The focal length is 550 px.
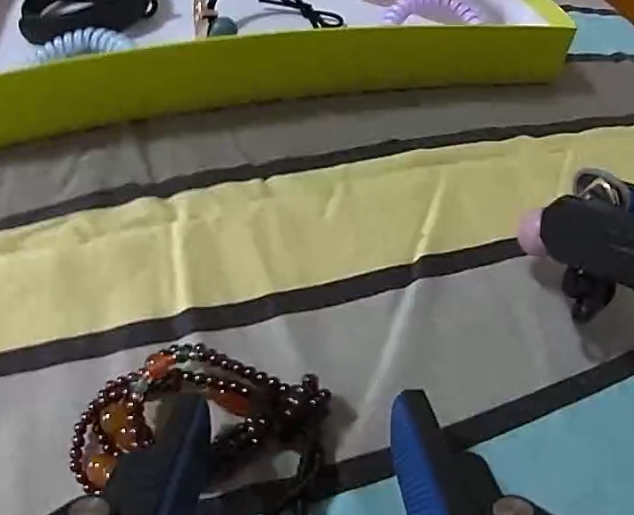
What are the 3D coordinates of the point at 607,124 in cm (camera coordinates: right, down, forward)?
(13.7, -6.3, 22.8)

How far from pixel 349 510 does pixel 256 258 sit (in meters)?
0.078

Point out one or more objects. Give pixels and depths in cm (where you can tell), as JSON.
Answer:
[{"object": "dark red bead bracelet", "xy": [297, 409]}, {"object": "lime green tray", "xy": [236, 88], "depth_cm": 19.4}]

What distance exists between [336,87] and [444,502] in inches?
6.58

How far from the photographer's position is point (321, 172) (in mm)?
187

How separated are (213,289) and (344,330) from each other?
0.039 meters

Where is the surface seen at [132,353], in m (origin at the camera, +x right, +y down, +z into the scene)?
(-0.050, 0.026, 0.141)

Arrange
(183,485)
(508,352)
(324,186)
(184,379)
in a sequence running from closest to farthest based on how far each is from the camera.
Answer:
(183,485)
(184,379)
(508,352)
(324,186)

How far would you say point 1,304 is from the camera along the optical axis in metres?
0.144

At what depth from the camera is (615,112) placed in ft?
0.773

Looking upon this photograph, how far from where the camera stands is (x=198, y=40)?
6.73 inches

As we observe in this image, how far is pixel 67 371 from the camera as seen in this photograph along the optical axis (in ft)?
0.444

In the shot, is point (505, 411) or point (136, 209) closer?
point (505, 411)

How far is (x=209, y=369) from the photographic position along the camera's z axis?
0.128 metres

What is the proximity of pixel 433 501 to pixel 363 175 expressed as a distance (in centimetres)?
12.7

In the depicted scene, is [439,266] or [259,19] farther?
[259,19]

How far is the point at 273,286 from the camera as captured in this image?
0.520 ft

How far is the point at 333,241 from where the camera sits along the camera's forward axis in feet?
0.558
